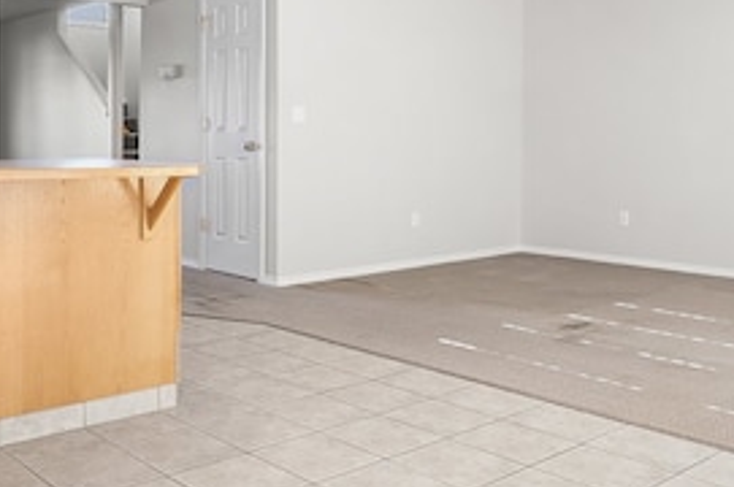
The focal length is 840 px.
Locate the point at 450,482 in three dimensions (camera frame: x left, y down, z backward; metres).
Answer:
(-0.23, 0.72, -2.79)

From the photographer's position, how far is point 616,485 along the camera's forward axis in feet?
9.43

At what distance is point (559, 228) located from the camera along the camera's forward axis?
813cm

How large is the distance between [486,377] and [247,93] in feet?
10.0

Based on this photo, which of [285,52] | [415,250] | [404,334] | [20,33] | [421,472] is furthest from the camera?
[20,33]

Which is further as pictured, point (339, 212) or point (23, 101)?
point (23, 101)

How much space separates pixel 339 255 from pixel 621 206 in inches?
103

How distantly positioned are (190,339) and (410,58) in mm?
3524

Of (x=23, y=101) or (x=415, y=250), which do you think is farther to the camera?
(x=23, y=101)

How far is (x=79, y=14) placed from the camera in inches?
348

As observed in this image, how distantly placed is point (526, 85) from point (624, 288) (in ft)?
8.20

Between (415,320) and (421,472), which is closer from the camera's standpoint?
(421,472)

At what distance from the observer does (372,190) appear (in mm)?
6771

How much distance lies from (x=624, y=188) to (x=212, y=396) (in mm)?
5089

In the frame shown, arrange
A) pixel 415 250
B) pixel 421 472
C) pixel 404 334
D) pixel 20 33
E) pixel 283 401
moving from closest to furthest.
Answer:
pixel 421 472, pixel 283 401, pixel 404 334, pixel 415 250, pixel 20 33

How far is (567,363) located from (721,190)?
344cm

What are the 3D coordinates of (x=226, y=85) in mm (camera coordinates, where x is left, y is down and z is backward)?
(1083, -1217, -6277)

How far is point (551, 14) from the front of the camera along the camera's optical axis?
25.9 feet

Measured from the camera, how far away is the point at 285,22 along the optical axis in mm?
5860

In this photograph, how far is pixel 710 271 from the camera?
7.22 meters

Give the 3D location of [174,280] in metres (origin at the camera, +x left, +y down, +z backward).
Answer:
(0.76, 0.14, -3.28)

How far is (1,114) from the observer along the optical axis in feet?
31.5

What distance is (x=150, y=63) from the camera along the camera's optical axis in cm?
692
